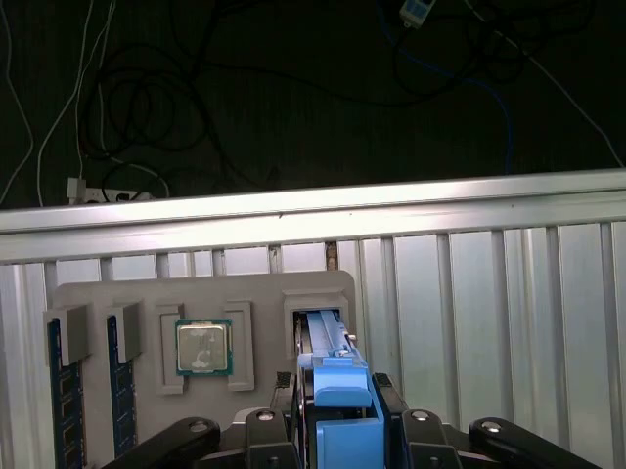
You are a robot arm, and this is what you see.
Q1. I need to know: is the surface at (531, 276) over 20 in from the camera? Answer yes or no.
A1. No.

Q2. Is it the case that the surface at (381, 262) is closer to the camera than the surface at (145, 123)? Answer yes or no.
A2. Yes.

Q3. Tell me the distance between the surface at (145, 123) and the surface at (55, 370).
A3. Approx. 39.7 in.

Q4. Checking: how far is the surface at (57, 214) from my camera right now?
A4. Approx. 10.7 in.

